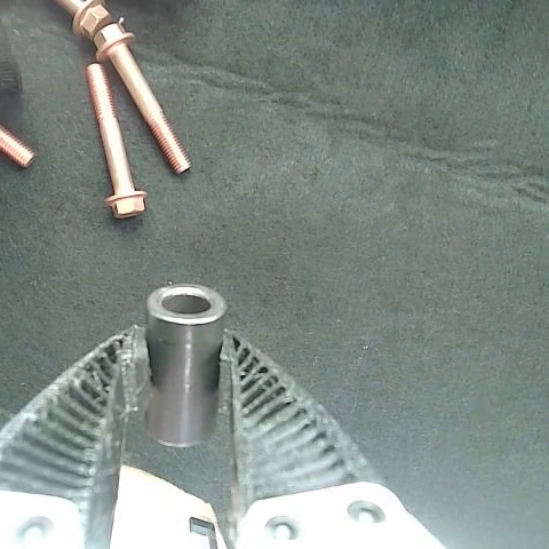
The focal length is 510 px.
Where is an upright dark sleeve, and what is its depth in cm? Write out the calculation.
Location: (185, 378)
Opposite edges: (187, 284), (187, 446)
Size in pixels = 446 - 284 = 162 px
True size ≈ 4.3 cm
Distance from the camera = focal length * true size / size in pixels = 510 * 4.3 / 162 = 13.5 cm
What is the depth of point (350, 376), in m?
0.275
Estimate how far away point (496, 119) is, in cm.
27.1
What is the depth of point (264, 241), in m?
0.267
